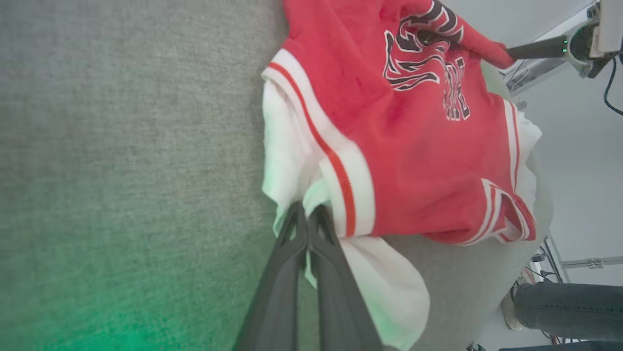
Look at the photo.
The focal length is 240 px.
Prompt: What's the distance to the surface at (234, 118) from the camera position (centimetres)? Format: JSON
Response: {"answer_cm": 10.5}

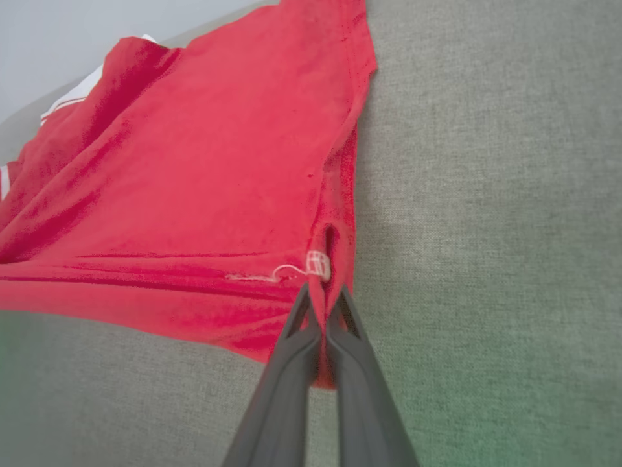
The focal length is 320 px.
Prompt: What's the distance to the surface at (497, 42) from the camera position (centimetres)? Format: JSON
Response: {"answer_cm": 17.4}

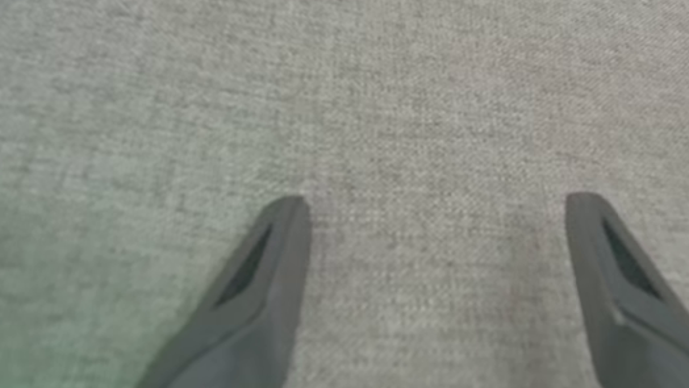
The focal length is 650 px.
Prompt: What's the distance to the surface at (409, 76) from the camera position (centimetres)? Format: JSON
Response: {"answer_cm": 12.6}

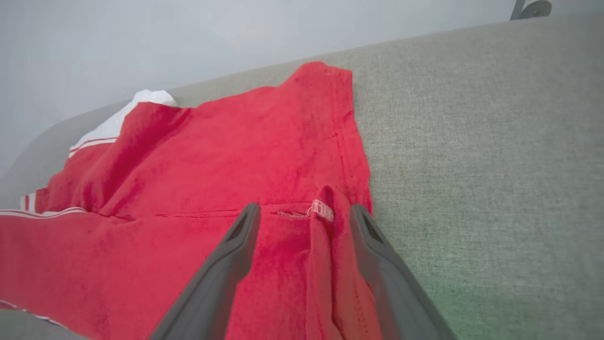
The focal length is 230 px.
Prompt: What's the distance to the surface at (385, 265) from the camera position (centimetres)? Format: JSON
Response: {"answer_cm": 7.5}

